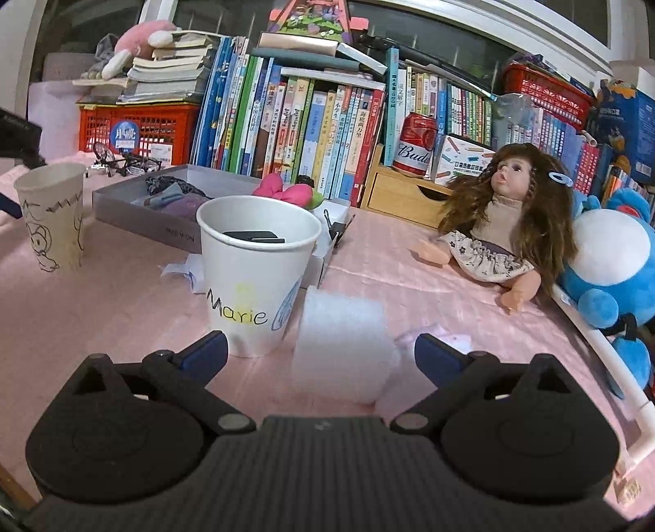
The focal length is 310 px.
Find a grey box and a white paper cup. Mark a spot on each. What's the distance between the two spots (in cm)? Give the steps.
Grey box: pixel (112, 207), depth ≈ 29.0 cm
White paper cup: pixel (251, 279), depth ≈ 15.9 cm
Gap in the image plane ≈ 21.9 cm
Depth gap = 29.0 - 15.9 = 13.1 cm
Straight-line distance = √(gap in the image plane² + depth gap²) = √(21.9² + 13.1²) = 25.5 cm
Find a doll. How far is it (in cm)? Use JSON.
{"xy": [506, 228], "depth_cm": 37.6}
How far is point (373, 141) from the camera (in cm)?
53.4
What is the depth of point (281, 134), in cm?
57.1
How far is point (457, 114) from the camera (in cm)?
52.8
